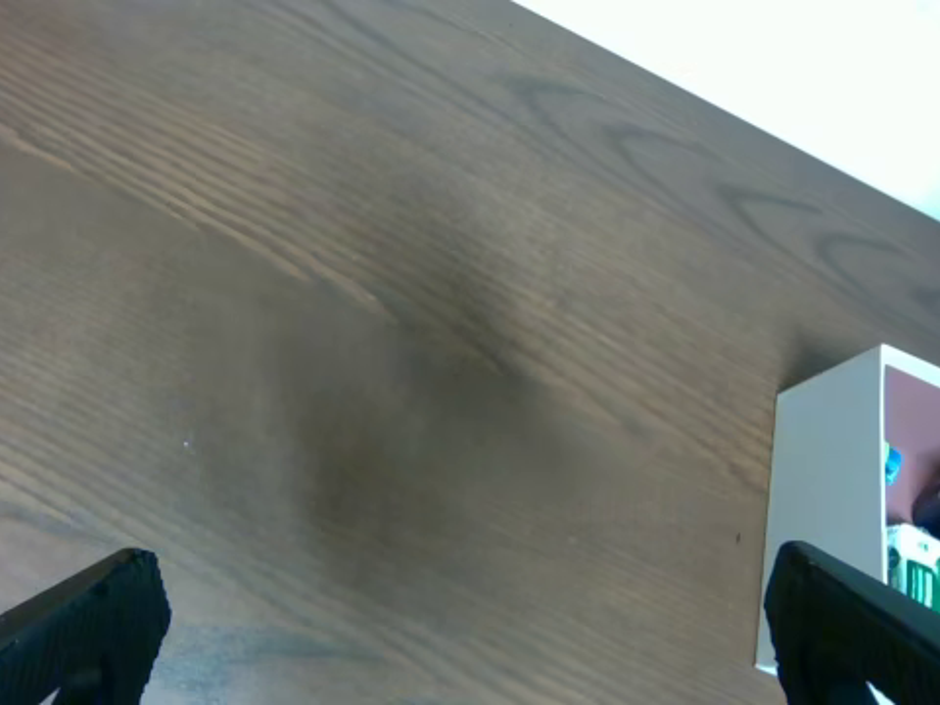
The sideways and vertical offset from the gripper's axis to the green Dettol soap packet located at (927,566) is 30.0 centimetres to the right and 22.3 centimetres down.
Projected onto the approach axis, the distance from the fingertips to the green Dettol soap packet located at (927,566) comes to 22.8 centimetres.
